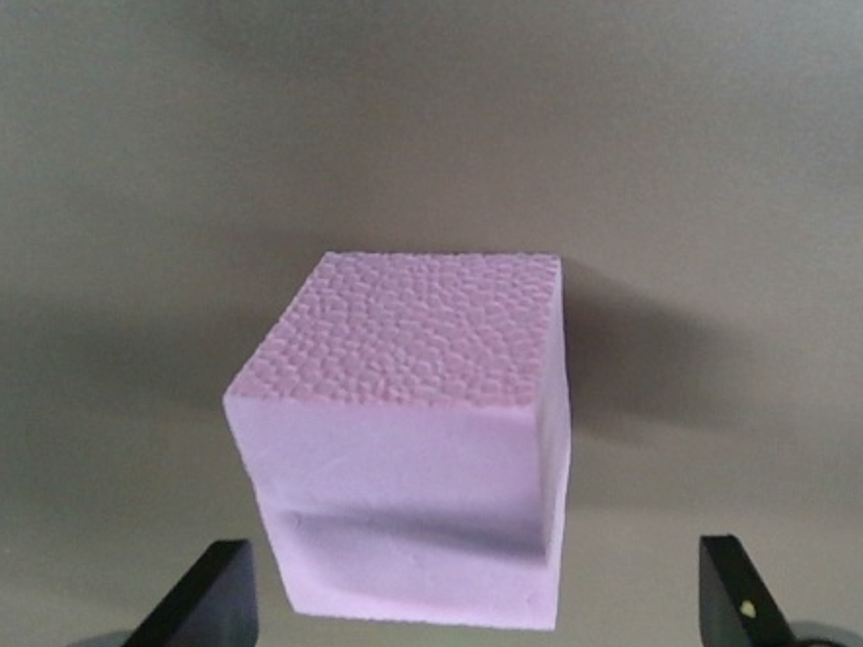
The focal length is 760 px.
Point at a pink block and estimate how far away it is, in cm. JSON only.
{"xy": [400, 419], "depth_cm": 12.7}
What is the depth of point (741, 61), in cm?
15.0
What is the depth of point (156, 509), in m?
0.237
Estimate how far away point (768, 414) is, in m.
0.192
